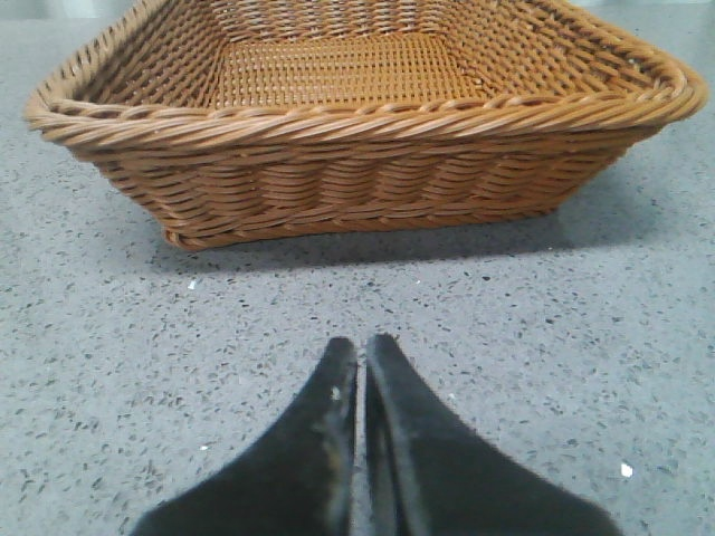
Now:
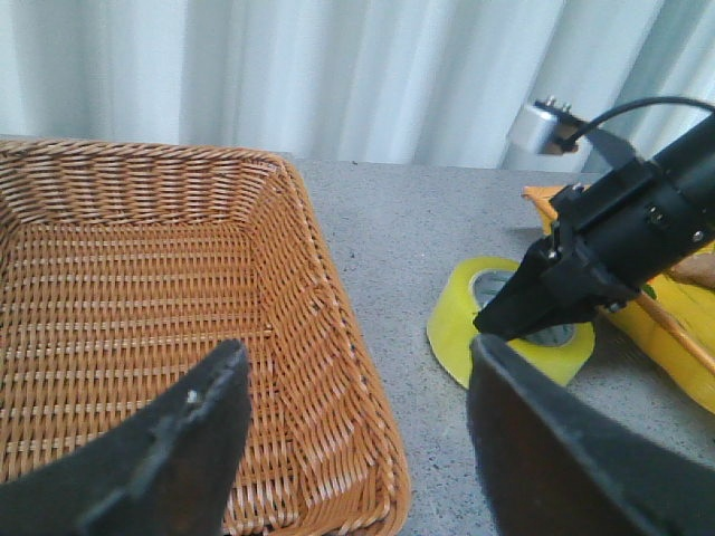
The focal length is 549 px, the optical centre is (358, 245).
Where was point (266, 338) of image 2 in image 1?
[477, 90]
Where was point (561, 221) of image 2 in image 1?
moved
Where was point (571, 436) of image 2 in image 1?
on the gripper
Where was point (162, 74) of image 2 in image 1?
out of view
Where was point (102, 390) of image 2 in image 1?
hidden
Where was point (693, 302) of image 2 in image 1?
out of view
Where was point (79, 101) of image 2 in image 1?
out of view
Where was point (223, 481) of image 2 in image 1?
on the gripper
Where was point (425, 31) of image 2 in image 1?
out of view
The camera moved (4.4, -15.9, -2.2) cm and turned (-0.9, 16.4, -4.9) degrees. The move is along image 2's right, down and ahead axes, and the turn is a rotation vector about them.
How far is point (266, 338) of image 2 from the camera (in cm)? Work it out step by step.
Match in image 1: (477, 90)
Lens distortion: small
Without the rotation = (477, 90) rotated by (0.9, -16.4, 4.9) degrees = (331, 88)
Shift in y = 88 − 338 = -250 px
Pixels from centre = 88 − 245 = -157 px
Depth = (focal length × move down − pixels from centre × move ahead) ÷ shift = (549 × (-15.9) − (-157) × (-2.2)) ÷ (-250) = (-8729.1 − 345.4) ÷ (-250) = -9074.5 ÷ (-250) = 36.3 cm
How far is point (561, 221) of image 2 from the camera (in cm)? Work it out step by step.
Match in image 1: it moved, so can't triangulate
Depth ≈ 32.2 cm
